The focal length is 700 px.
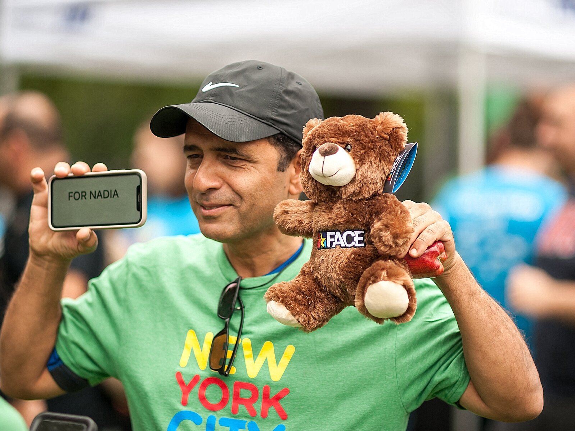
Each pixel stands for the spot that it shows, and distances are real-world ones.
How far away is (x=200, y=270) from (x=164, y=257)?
143mm

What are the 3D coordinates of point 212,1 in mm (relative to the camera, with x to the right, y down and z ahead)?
(-602, -1719, 5616)

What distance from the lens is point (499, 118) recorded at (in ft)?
25.4

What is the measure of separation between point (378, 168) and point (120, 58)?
16.9 feet

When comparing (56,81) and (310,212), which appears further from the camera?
(56,81)

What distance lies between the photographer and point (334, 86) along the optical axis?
7.99 metres

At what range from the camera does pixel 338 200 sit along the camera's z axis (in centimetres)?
152

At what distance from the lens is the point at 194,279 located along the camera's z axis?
6.96 ft

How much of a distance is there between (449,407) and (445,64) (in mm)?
3660

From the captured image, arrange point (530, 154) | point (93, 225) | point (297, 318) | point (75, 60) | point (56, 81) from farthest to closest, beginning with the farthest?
point (56, 81) → point (75, 60) → point (530, 154) → point (93, 225) → point (297, 318)

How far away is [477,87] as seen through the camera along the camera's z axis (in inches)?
196

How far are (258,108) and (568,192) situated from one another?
2.98 metres

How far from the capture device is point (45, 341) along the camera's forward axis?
7.18 ft

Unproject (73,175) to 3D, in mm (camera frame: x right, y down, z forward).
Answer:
(-592, -111, 1939)

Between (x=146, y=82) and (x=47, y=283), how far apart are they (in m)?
8.06

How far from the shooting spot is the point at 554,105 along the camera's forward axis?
431cm

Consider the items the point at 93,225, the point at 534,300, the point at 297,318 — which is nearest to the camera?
the point at 297,318

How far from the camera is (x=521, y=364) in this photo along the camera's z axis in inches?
69.5

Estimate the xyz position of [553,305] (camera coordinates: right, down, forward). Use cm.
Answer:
(143, 49, 374)

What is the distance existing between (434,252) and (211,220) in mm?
695

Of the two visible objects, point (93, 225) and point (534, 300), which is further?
point (534, 300)

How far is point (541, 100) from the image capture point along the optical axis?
492cm

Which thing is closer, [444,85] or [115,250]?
[115,250]
